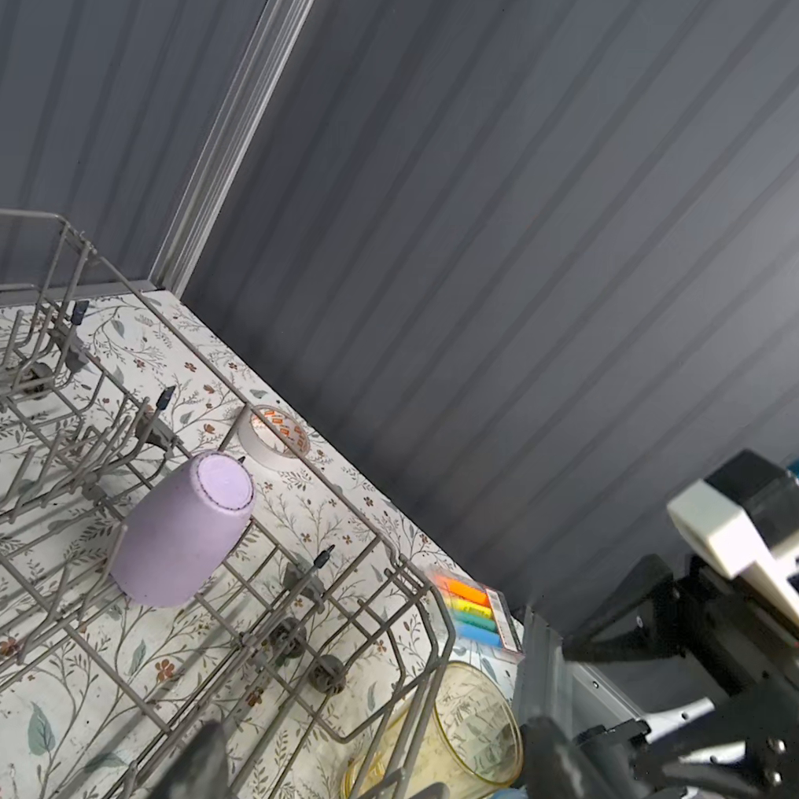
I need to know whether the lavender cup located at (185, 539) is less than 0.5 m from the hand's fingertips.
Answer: yes
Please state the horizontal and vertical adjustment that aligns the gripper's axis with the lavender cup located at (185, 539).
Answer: 0.129 m to the left and 0.130 m down
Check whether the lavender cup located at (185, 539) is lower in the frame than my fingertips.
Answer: no
